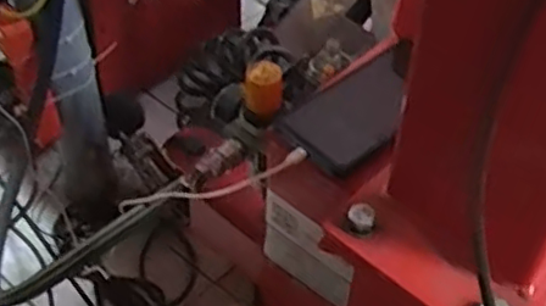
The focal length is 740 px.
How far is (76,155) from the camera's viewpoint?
1093mm

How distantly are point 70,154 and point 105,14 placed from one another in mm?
210

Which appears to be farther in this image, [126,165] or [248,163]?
[126,165]

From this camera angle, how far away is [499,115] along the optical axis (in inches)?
13.47

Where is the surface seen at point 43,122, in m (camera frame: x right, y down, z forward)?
(-0.297, -0.039, 0.982)

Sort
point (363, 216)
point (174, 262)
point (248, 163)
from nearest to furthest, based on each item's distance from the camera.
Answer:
point (363, 216)
point (248, 163)
point (174, 262)

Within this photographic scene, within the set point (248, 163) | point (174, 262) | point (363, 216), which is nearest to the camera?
point (363, 216)

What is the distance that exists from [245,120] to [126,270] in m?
0.49

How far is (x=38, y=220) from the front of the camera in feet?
3.85

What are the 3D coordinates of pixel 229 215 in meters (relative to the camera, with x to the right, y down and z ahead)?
(-0.042, 0.061, 0.726)

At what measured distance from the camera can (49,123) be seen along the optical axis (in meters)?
0.99

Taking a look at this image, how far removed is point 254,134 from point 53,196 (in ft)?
2.08

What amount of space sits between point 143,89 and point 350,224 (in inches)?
33.00

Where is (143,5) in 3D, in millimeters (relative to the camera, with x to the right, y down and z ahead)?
(-199, -228, 1160)

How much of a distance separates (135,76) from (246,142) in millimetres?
624

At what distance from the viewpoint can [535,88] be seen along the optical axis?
0.33 m

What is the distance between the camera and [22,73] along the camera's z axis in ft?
3.11

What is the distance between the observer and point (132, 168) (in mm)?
1157

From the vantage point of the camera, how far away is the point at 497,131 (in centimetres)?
34.7

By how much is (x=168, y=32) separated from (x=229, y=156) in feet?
2.21

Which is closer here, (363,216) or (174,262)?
(363,216)

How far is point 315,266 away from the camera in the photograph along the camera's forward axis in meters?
0.67
